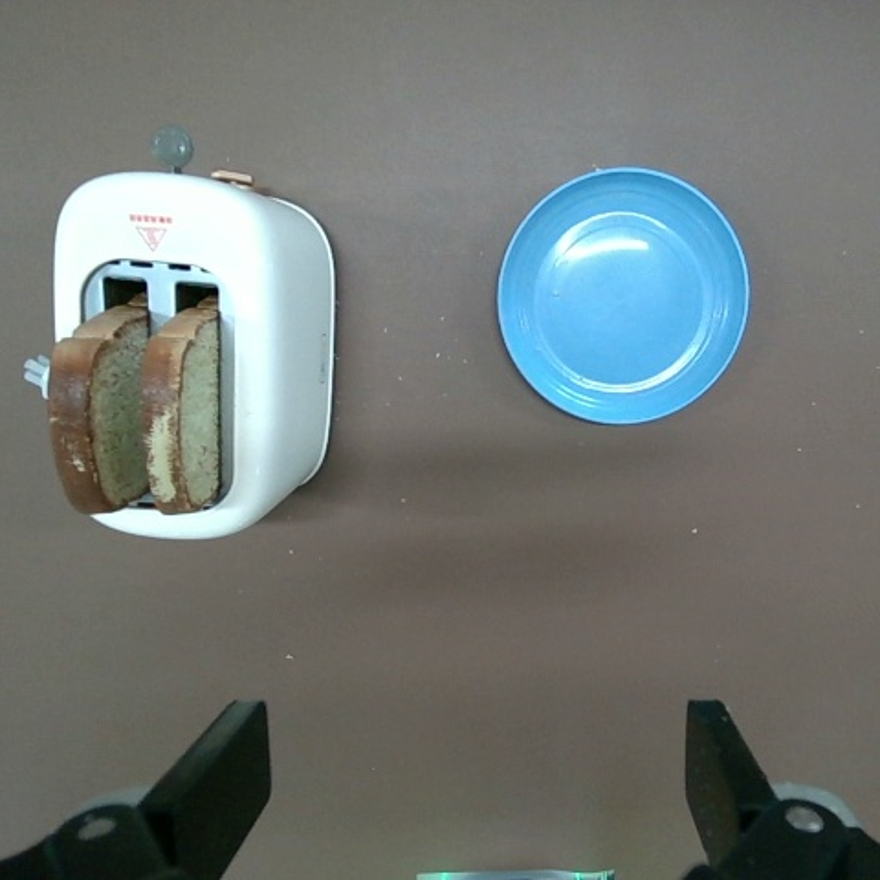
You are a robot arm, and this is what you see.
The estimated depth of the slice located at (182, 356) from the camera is 14.2 inches.
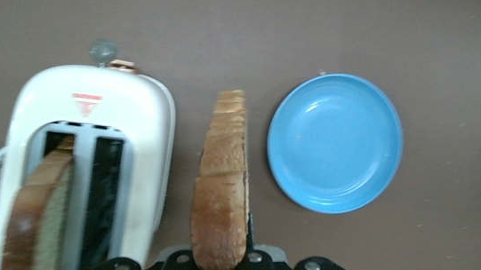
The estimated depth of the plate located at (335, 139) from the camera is 19.8 inches.
